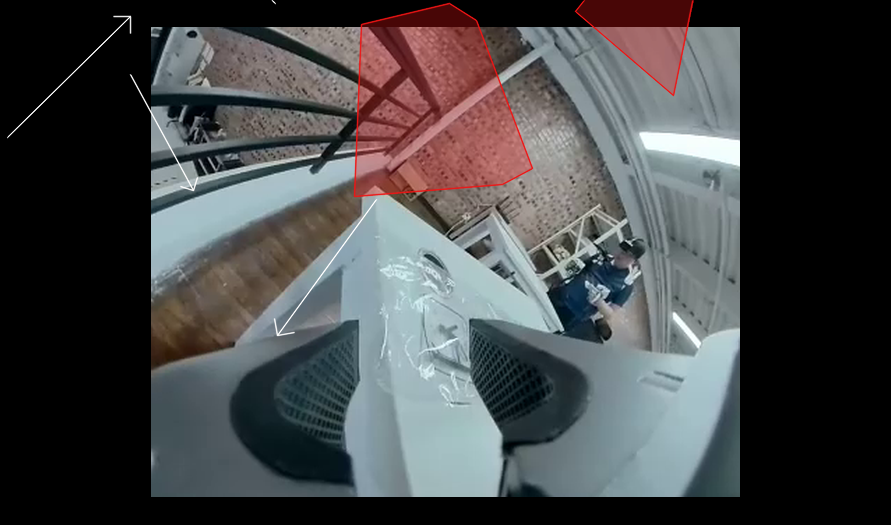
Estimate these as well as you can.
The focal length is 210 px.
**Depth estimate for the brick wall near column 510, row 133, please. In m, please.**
2.2 m

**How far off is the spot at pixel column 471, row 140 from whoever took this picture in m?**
2.3 m

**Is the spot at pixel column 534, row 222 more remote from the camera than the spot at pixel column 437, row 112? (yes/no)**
yes

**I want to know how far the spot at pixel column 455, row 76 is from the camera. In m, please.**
1.9 m

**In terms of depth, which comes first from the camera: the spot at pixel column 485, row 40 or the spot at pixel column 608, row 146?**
the spot at pixel column 485, row 40

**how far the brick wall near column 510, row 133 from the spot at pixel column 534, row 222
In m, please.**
1.2 m

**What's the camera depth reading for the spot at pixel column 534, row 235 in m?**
2.9 m

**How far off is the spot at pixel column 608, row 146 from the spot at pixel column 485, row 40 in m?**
2.0 m

